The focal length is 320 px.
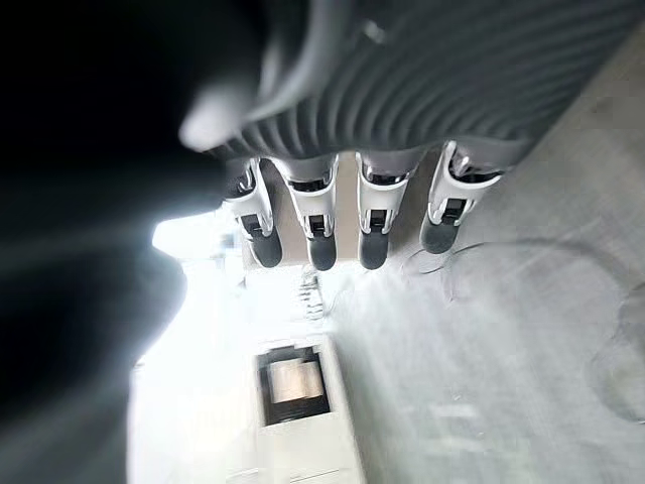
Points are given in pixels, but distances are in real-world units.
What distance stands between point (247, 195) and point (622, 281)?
2.433 ft

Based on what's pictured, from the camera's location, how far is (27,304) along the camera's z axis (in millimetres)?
51

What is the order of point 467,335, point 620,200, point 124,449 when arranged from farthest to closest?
point 467,335
point 620,200
point 124,449

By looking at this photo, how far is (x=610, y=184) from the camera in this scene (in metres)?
0.572

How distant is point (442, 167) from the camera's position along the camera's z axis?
0.375ft

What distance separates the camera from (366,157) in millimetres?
94

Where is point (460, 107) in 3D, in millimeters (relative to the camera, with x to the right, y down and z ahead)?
(30, -29, 63)

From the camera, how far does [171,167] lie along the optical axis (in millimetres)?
59

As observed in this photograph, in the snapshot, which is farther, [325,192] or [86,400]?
[325,192]

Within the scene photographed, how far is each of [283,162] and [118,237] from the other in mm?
44

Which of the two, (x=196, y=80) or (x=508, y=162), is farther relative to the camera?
(x=508, y=162)

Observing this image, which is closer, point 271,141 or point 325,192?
point 271,141

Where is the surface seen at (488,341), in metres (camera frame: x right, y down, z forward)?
(0.490, 0.228, 0.868)

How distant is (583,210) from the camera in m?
0.620

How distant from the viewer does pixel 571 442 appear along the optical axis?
2.238ft

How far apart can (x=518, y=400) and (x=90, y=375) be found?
0.991 m

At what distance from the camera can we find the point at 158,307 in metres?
0.067

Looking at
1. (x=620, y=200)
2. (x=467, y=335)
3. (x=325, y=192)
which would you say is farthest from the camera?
(x=467, y=335)

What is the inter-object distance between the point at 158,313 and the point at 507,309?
3.003 ft

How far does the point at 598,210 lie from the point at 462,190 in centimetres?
68.3

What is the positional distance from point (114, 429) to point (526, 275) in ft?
2.874

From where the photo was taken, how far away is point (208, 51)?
0.158ft

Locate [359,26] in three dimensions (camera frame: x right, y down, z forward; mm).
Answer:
(8, -34, 47)
